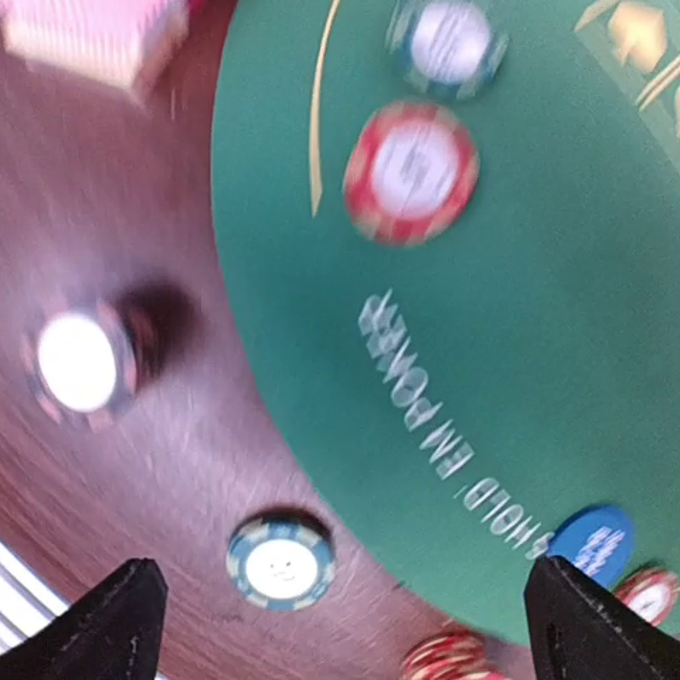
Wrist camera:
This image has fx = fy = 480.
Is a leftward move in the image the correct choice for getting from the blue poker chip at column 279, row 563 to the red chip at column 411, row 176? no
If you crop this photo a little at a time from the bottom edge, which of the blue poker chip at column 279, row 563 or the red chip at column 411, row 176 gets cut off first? the blue poker chip
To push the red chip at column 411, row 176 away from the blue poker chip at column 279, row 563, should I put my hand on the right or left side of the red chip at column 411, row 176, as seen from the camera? left
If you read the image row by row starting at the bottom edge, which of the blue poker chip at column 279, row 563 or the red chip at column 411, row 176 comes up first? the blue poker chip
